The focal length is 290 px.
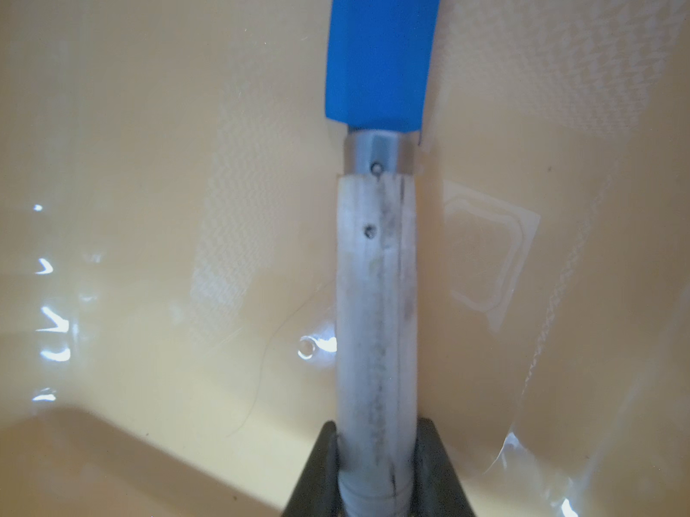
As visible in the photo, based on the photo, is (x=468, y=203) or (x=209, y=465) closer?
(x=468, y=203)

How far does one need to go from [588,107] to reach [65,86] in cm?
14.9

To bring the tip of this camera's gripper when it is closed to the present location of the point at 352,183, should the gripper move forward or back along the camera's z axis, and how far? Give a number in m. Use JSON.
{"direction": "back", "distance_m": 0.027}

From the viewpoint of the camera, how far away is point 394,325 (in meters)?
0.07

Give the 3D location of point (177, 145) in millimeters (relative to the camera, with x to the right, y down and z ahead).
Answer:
(-52, -33, 91)

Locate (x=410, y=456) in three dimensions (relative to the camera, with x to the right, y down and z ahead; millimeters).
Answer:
(17, 47, 73)

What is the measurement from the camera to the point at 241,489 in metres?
0.11

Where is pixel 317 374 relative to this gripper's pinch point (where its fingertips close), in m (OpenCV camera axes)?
(-0.016, -0.016, 0.006)

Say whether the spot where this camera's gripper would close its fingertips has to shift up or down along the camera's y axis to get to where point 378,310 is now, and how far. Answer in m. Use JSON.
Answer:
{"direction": "up", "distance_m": 0.042}

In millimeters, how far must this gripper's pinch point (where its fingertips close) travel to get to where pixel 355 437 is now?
27

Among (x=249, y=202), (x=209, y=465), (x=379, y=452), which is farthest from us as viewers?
(x=209, y=465)

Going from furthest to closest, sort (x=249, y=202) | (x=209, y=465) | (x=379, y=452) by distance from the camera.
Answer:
(x=209, y=465) → (x=249, y=202) → (x=379, y=452)

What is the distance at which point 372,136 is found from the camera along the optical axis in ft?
0.21

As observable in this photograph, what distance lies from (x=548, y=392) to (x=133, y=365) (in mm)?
142

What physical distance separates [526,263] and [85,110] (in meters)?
0.14

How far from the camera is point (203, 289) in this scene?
0.324ft

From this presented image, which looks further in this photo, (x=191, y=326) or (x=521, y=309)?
(x=191, y=326)

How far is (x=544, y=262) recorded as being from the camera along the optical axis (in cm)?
7.8

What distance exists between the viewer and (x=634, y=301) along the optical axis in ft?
0.25

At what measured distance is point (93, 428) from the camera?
4.63 inches

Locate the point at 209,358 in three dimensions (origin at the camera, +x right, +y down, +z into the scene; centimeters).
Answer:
(-4.9, 3.4, 10.4)

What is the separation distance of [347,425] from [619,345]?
0.08m

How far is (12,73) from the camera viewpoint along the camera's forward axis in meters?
0.10

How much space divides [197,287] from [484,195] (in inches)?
3.69

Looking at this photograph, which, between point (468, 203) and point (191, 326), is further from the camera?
point (191, 326)

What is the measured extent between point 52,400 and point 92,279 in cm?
5.5

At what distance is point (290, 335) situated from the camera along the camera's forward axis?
0.321 feet
